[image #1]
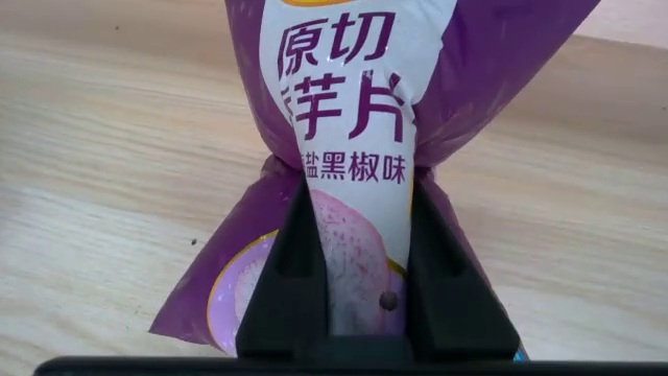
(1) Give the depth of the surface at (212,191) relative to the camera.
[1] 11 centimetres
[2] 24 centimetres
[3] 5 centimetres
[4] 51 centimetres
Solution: 2
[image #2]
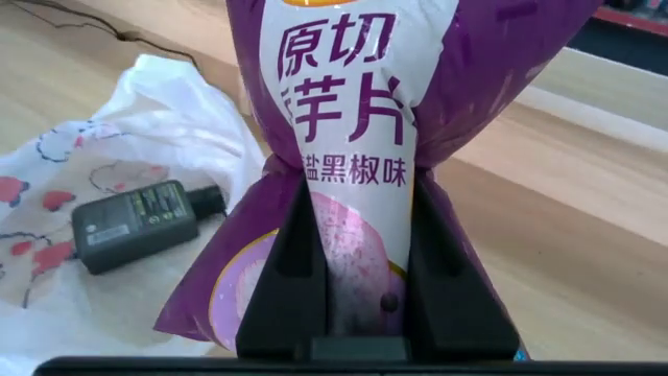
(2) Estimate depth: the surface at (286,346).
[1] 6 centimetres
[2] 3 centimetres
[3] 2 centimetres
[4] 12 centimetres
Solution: 1
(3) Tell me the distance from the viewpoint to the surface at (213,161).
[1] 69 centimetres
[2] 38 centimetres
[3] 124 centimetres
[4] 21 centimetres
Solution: 2
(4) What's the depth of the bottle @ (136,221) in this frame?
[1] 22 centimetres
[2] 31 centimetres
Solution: 2
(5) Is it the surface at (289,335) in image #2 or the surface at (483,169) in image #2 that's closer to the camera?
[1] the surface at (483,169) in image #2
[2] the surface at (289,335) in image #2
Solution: 2
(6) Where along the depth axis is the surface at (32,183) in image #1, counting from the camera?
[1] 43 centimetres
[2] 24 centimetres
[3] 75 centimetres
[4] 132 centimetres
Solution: 2
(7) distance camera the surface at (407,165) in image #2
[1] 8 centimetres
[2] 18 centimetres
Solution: 1
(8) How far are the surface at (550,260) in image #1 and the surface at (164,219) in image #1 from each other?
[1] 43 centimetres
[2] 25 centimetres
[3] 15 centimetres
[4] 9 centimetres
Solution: 2
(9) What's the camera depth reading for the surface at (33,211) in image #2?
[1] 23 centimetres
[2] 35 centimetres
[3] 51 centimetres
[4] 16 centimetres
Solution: 2
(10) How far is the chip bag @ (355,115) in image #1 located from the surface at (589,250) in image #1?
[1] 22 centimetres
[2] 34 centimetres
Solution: 1
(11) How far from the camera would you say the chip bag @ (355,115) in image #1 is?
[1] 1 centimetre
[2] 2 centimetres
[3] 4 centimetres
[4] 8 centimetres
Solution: 4
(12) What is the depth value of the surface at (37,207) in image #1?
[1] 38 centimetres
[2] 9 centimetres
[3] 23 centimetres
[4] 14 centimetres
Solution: 3
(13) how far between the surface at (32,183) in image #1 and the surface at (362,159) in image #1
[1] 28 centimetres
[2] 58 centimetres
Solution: 1
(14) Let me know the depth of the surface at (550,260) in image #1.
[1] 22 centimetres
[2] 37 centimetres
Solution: 1
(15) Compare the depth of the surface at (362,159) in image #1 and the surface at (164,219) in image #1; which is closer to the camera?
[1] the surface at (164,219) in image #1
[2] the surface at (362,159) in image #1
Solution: 2
